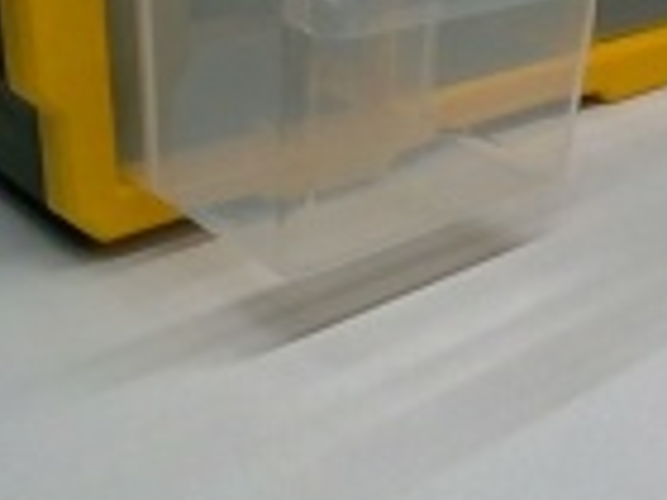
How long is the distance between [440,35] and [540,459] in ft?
0.352

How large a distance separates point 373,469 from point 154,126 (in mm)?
117

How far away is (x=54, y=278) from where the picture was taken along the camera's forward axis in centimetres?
31.3

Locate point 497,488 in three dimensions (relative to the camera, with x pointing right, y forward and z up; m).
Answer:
(0.037, 0.233, -0.053)

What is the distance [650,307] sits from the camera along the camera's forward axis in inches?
12.04

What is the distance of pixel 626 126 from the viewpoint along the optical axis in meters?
0.440

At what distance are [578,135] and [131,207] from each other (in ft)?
0.662

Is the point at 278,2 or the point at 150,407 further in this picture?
the point at 150,407

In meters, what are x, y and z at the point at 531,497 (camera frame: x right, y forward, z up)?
(0.044, 0.231, -0.055)

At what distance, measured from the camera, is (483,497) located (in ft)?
0.756

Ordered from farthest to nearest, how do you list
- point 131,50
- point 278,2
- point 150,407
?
1. point 131,50
2. point 150,407
3. point 278,2

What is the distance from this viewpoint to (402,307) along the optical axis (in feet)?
0.992

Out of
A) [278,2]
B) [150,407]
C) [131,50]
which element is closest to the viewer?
[278,2]

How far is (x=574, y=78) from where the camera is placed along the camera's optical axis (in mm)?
310

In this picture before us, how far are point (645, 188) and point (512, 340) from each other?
0.411 feet

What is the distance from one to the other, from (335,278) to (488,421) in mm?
79

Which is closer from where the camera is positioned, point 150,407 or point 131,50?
point 150,407

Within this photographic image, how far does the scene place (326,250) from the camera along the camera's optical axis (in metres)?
0.272

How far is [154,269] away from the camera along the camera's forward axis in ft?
1.052

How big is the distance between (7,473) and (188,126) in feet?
0.335

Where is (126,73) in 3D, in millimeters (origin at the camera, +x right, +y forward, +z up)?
(-59, 294, 50)

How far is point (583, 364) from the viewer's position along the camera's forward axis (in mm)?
278

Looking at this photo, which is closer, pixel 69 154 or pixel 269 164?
pixel 269 164
